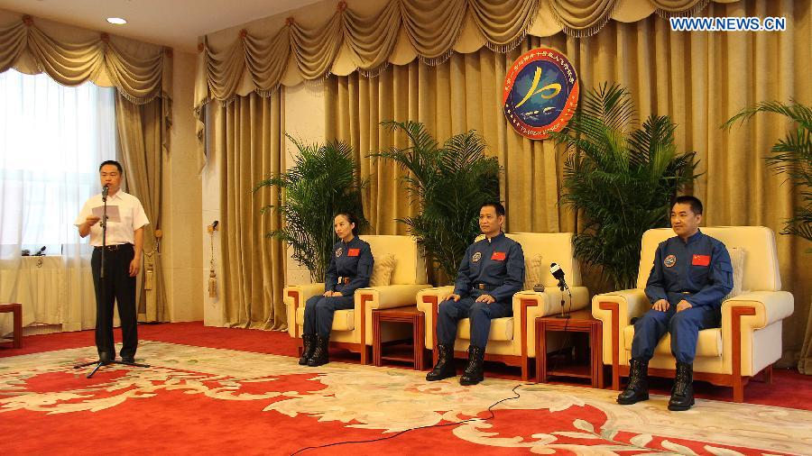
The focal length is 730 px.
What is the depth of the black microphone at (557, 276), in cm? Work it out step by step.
Edge pixels: (552, 262), (566, 289)
Physical size across the view ~ 19.7 cm
Size in the image = sqrt((566 - 552)**2 + (289 - 262)**2) = 30 px
Depth = focal length * physical size / size in the image = 730 * 19.7 / 30 = 479.4 cm
